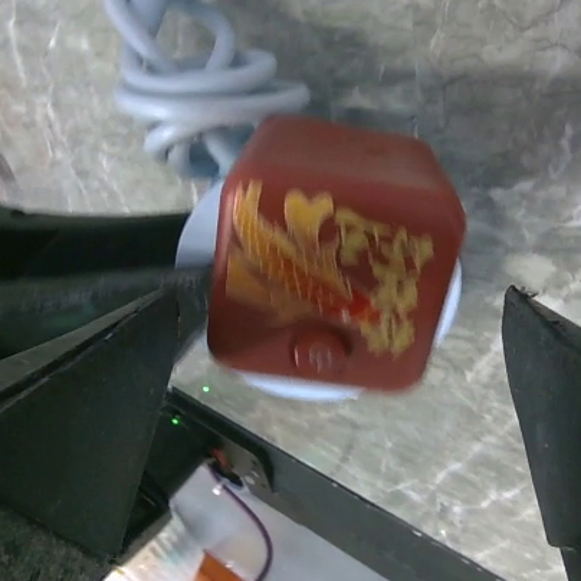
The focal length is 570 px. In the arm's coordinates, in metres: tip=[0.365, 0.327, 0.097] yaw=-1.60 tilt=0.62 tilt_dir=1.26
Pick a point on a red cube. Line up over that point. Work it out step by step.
Red cube: at (338, 242)
Spot straight below the gripper: (337, 303)
Offset right in the picture ≈ 0.004 m
Offset up in the picture ≈ 0.027 m
Picture right, in the arm's axes = (cos(yaw), sin(yaw)) = (cos(-1.60), sin(-1.60)) = (-0.029, -1.000)
Picture up, in the arm's axes = (-sin(yaw), cos(yaw)) = (1.000, -0.029)
Move = offset right * picture right + offset up * picture up = 0.004 * (-0.029, -1.000) + 0.027 * (1.000, -0.029) = (0.027, -0.005) m
Target = tip + move = (0.365, 0.327) + (0.027, -0.005) = (0.392, 0.322) m
Length of the move = sqrt(0.027^2 + (-0.005)^2) = 0.027 m
Lined up to begin with (within 0.02 m)? 0.027 >= 0.02, so no
